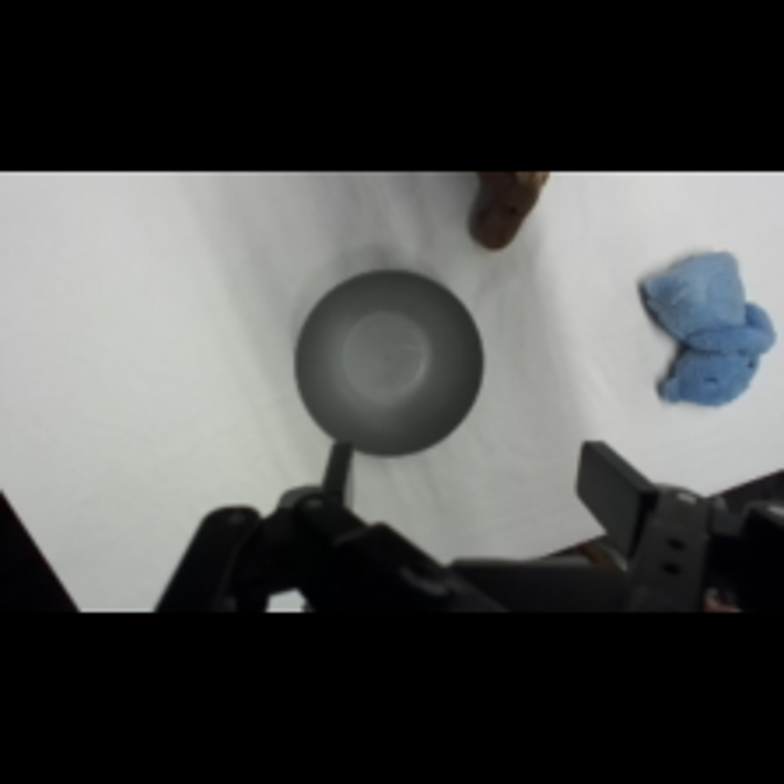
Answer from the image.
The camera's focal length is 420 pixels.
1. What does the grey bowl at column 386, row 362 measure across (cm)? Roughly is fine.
17 centimetres
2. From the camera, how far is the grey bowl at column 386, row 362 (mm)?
449 millimetres
